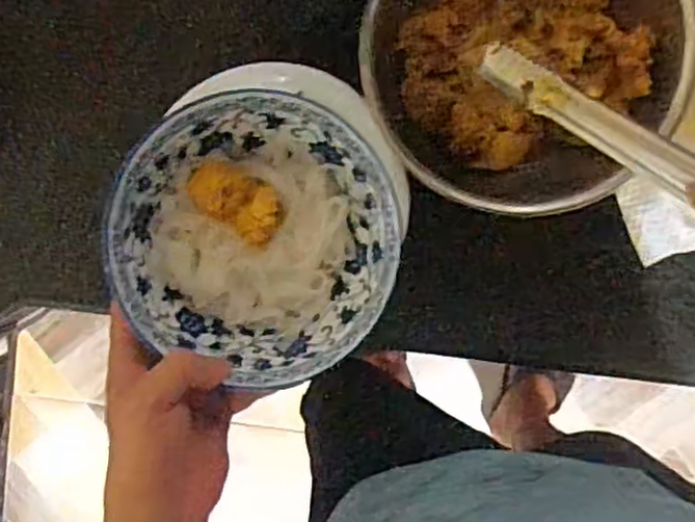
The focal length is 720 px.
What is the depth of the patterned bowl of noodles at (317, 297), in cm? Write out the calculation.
Edges: (102, 235), (405, 235)
True size ~ 18.6 cm
Size in the image = 405 - 102 = 303 px
Distance = focal length * true size / size in the image = 720 * 18.6 / 303 = 44.2 cm
